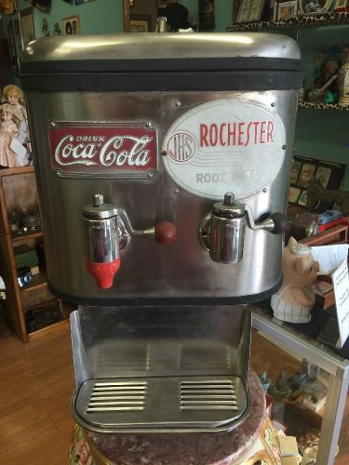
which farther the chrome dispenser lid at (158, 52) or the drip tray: The drip tray.
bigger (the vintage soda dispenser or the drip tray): The vintage soda dispenser.
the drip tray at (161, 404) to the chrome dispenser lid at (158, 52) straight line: 60.7 cm.
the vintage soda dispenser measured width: 38.2 cm.
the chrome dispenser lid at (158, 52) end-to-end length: 41.6 cm.
